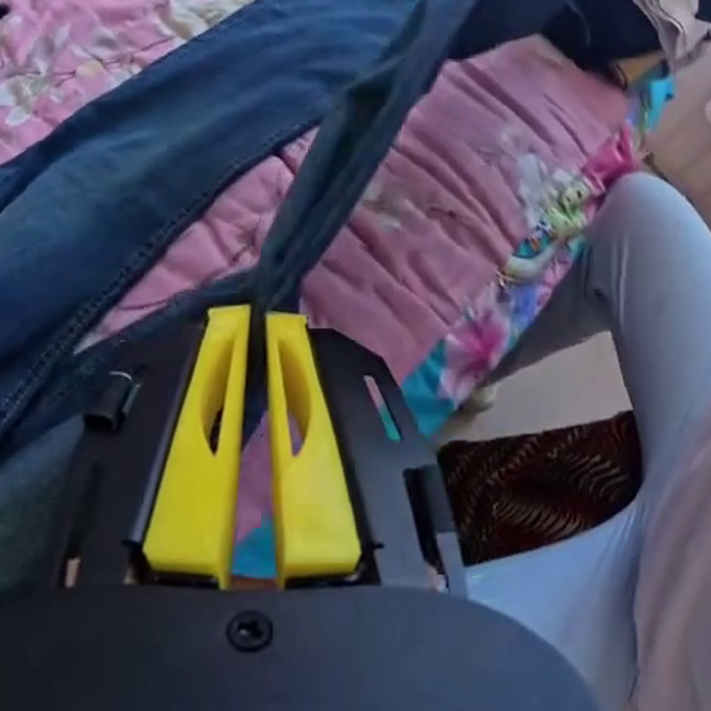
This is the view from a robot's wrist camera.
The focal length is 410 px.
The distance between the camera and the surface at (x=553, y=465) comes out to 45.9 centimetres.
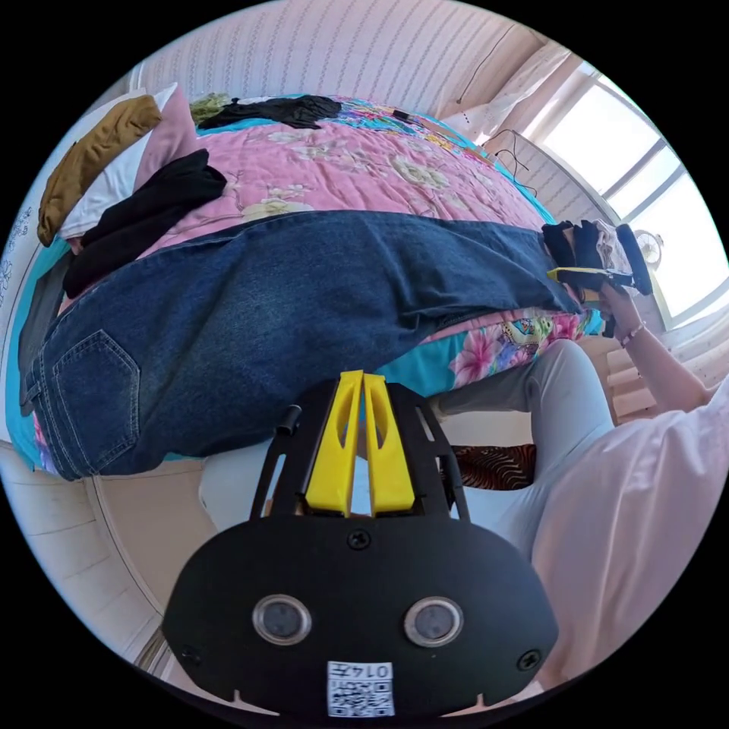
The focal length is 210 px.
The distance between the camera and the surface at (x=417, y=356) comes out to 25.1 centimetres.
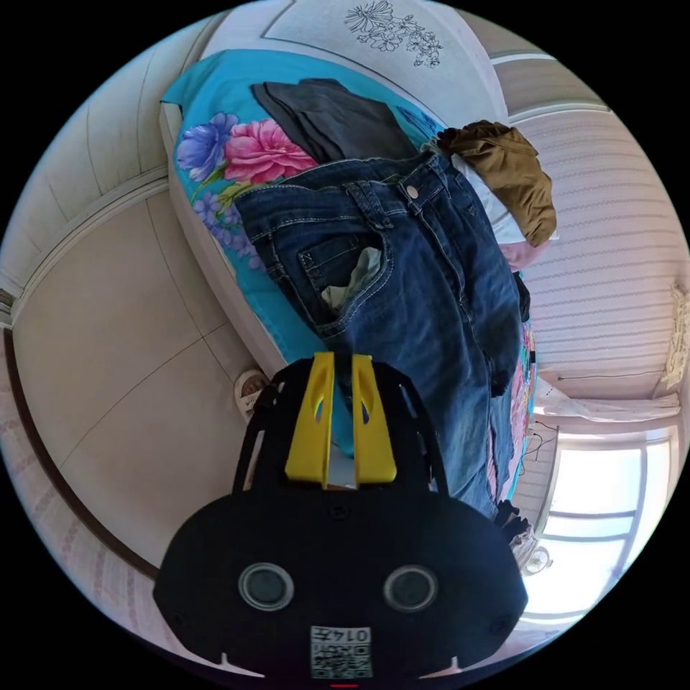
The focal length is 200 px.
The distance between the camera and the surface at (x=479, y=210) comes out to 22.9 centimetres.
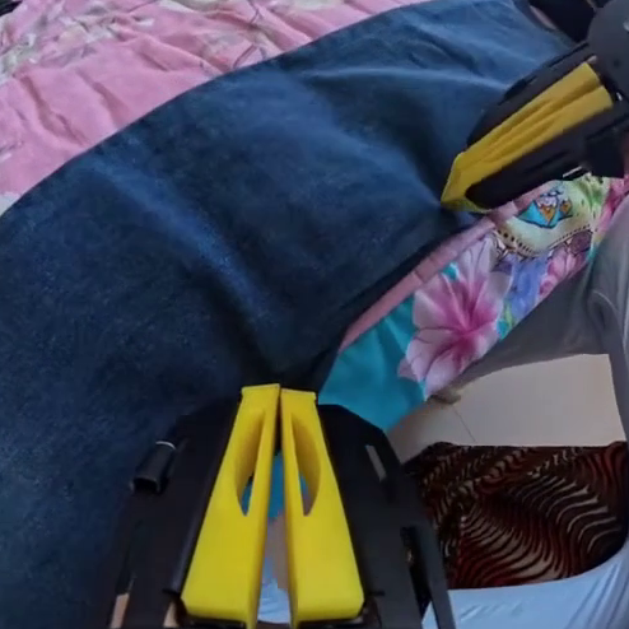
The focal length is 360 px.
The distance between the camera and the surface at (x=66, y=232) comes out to 16.8 centimetres.
